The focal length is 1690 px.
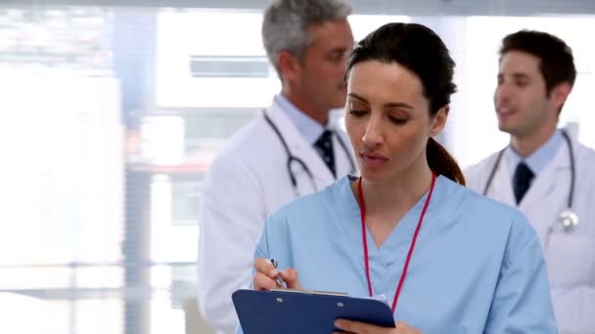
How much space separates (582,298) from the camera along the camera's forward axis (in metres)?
4.26

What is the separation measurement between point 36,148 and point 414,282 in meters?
3.55

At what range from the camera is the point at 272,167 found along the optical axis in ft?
13.4

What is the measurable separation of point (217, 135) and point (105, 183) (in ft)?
1.47

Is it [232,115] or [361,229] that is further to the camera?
[232,115]

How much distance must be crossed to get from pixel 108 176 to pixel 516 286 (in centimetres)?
355

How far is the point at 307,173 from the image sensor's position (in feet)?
13.7

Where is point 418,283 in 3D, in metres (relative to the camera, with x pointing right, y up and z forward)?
(0.18, -0.18, 2.59)

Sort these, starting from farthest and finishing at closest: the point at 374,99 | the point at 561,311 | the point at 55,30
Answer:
the point at 55,30 > the point at 561,311 > the point at 374,99

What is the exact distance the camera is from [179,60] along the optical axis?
6032 mm

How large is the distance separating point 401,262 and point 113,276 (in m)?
3.42

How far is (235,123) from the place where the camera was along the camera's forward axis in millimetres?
6095

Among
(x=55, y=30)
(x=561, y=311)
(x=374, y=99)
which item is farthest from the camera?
(x=55, y=30)

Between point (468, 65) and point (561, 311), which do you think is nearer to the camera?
point (561, 311)

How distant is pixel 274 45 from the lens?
4.32 metres

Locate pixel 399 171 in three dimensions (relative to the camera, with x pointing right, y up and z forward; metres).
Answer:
(0.16, -0.01, 2.60)

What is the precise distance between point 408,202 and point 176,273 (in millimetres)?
3364

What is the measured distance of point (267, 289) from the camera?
2.42m

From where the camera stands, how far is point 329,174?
4265 millimetres

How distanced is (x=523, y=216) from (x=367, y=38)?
371mm

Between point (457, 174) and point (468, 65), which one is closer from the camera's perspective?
point (457, 174)

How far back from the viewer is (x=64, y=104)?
19.6ft

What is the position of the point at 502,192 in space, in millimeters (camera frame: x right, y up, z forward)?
(549, -69, 4529)
